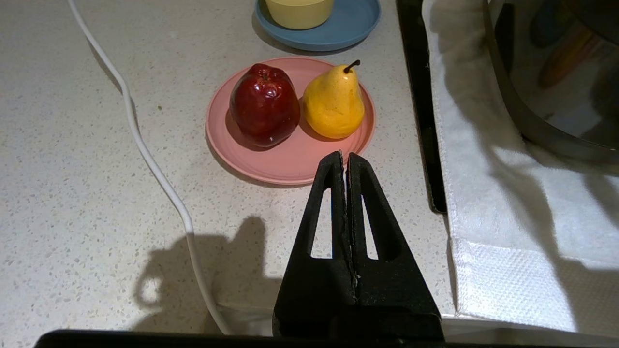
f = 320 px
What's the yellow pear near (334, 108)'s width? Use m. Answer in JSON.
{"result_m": 0.063}

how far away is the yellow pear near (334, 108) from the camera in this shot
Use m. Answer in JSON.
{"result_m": 0.336}

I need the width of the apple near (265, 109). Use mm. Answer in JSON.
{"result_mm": 70}

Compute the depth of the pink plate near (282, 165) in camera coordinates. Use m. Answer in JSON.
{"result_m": 0.358}

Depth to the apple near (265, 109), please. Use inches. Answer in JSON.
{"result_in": 12.5}

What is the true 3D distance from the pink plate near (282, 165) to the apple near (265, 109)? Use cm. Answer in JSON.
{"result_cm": 7.0}

